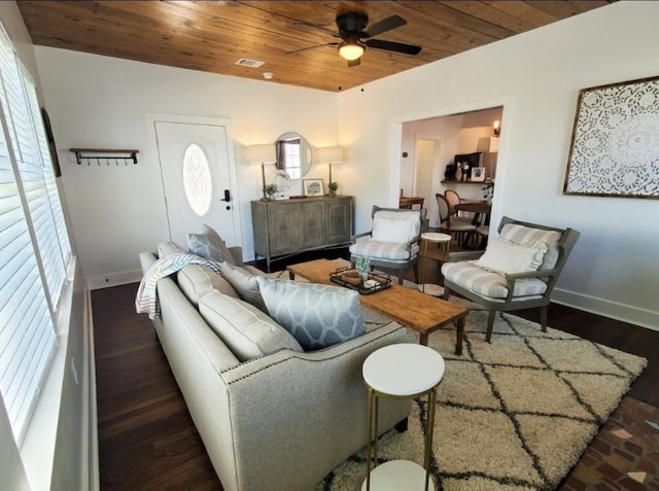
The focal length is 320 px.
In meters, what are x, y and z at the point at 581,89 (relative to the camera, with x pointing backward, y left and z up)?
(-2.70, -2.13, 1.32)

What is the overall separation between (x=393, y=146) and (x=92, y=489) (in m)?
4.44

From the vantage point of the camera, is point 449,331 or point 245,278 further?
point 449,331

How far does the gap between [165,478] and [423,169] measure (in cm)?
670

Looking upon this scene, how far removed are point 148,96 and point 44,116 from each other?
1134mm

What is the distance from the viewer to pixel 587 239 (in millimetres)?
2854

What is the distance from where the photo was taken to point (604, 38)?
253 centimetres

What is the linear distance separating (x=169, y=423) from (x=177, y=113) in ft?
11.5

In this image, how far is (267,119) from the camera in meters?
4.62

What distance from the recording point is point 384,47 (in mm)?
2395

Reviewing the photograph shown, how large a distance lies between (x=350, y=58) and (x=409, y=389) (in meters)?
2.33

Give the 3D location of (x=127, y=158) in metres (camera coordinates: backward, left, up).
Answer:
(-3.65, 2.31, 1.00)

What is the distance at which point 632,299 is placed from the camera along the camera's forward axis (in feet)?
8.79

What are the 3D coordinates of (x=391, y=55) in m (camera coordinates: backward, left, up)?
(-3.44, -0.67, 2.05)

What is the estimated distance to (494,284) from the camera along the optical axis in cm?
242

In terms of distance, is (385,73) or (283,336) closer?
(283,336)

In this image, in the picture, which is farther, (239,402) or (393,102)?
(393,102)

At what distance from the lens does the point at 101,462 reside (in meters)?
1.52

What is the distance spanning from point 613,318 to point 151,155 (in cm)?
500

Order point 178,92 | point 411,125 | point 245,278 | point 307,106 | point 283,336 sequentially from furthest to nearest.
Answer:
point 411,125 > point 307,106 > point 178,92 > point 245,278 > point 283,336

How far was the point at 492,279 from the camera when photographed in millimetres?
2498

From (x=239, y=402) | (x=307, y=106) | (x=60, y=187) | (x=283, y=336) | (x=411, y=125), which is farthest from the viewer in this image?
(x=411, y=125)

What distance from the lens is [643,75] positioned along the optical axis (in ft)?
7.87
